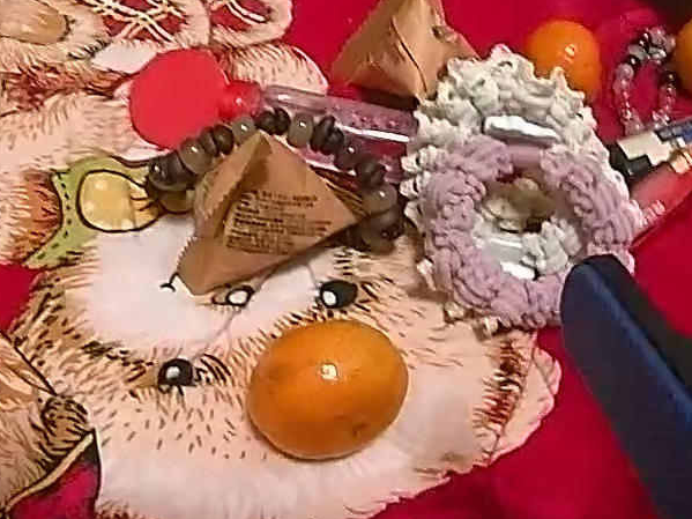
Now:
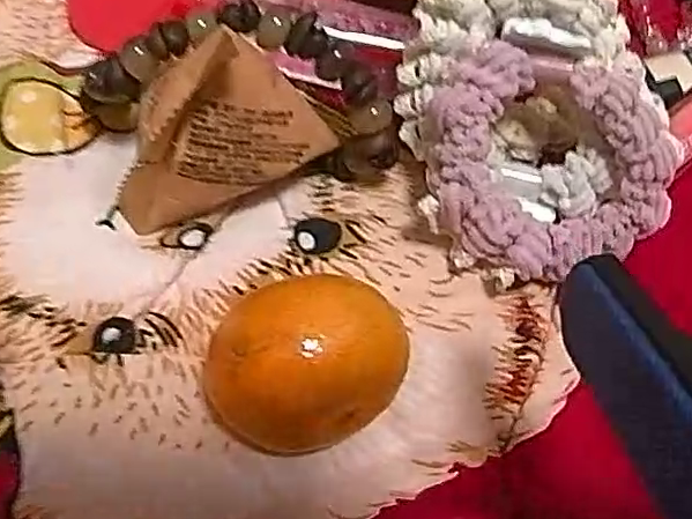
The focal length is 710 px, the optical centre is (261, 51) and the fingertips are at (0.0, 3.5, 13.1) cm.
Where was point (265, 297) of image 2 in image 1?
[292, 337]
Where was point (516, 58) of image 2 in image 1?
[495, 148]
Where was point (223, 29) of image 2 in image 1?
[260, 132]
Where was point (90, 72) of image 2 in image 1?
[153, 165]
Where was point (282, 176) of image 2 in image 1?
[309, 247]
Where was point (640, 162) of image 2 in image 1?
[602, 228]
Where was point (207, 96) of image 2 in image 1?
[249, 185]
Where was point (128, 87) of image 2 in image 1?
[186, 177]
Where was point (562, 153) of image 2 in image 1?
[539, 223]
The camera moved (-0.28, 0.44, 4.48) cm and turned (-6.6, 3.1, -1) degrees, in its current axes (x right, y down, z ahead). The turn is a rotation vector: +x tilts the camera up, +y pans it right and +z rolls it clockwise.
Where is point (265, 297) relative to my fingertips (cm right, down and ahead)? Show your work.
Match in image 1: (292, 337)
Lens distortion: too large to triangulate
Depth by eye ≈ 13.5 cm
Right of the camera ≈ 0.1 cm
Down from the camera ≈ 4.9 cm
From the fingertips = (right, down, depth) − fingertips = (0.1, 4.9, 13.5) − (0.0, 3.5, 13.1) = (0.1, 1.4, 0.4) cm
Would the fingertips close on that exact spot? maybe
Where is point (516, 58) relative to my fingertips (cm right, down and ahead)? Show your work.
Match in image 1: (495, 148)
Lens distortion: small
Corrected for the turn = (495, 148) rotated by (6.6, -3.1, 1) degrees = (450, 68)
Shift in x = 450 − 516 = -66 px
Pixels from centre = 450 − 261 = 189 px
Depth = (focal length × move right − pixels from centre × move ahead) ÷ shift = (710 × (-0.28) − 189 × 4.48) ÷ (-66) = (-198.8 − 846.72) ÷ (-66) = -1045.52 ÷ (-66) = 15.8 cm
Right of the camera ≈ 6.0 cm
Down from the camera ≈ 0.2 cm
From the fingertips = (right, down, depth) − fingertips = (6.0, 0.2, 15.8) − (0.0, 3.5, 13.1) = (6.0, -3.3, 2.7) cm
Would the fingertips close on that exact spot? no
